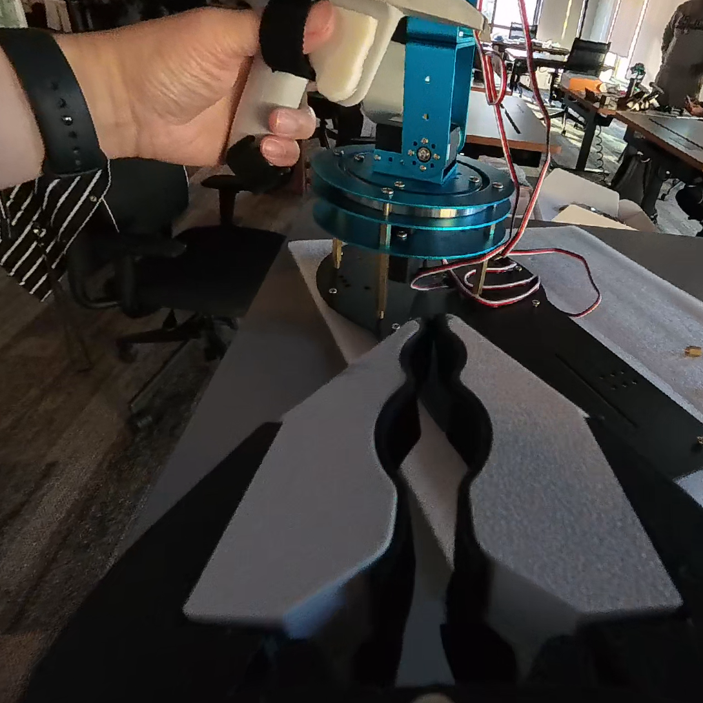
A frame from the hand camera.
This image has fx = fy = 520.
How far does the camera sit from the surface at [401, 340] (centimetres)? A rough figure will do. 12 cm.
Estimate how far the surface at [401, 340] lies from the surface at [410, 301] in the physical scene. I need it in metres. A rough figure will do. 0.22 m.
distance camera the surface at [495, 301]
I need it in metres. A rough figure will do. 0.34 m.
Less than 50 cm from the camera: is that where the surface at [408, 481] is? Yes.
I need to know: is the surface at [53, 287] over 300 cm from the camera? No.
